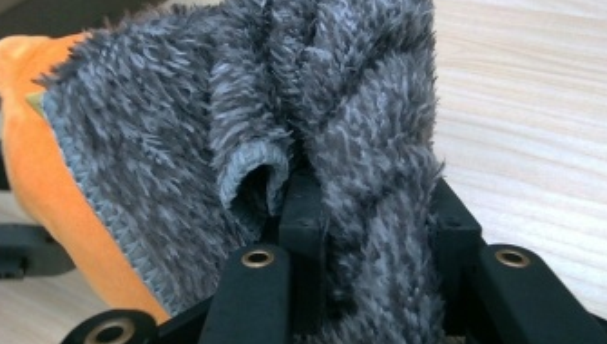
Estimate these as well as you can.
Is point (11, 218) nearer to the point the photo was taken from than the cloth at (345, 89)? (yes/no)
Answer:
no
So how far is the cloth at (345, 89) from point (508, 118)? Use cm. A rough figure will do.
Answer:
17 centimeters
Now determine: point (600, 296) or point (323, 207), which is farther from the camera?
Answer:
point (600, 296)
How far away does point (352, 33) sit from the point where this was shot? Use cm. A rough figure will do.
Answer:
8 centimeters
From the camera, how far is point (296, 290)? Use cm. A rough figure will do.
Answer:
7 centimeters
